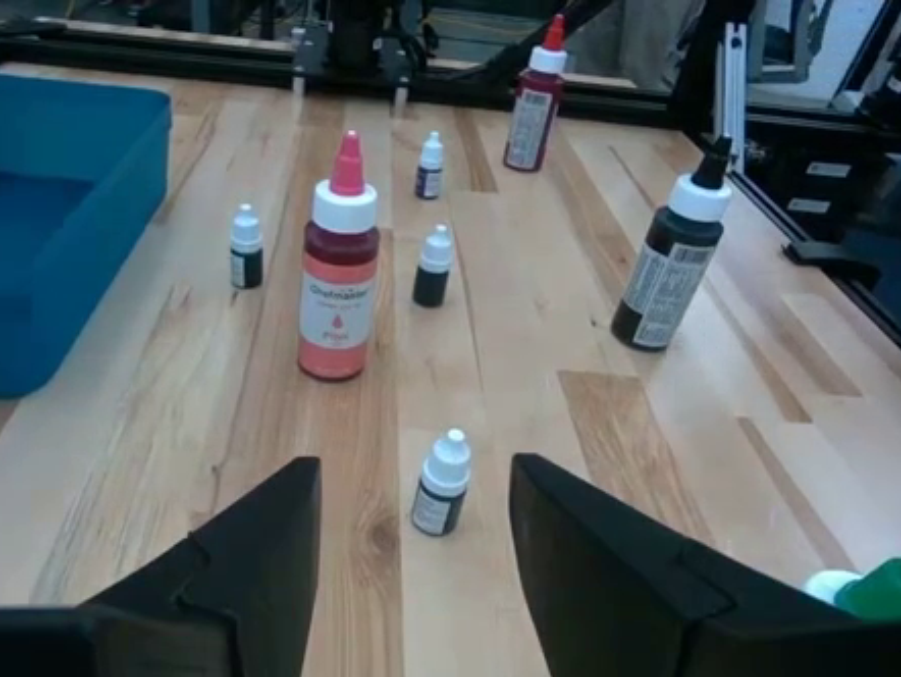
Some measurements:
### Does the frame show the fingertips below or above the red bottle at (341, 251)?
Below.

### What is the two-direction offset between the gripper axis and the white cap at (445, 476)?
Right: 2.1 cm and down: 6.7 cm.

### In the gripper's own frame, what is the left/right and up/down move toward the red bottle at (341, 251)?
Left: 2.0 cm and up: 0.6 cm.

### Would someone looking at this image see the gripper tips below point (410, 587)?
No.

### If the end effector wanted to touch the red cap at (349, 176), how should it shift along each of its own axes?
Left: 1.6 cm, up: 3.8 cm and forward: 19.8 cm.

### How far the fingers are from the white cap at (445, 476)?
14.5 cm.

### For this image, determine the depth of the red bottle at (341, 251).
29.2 cm.

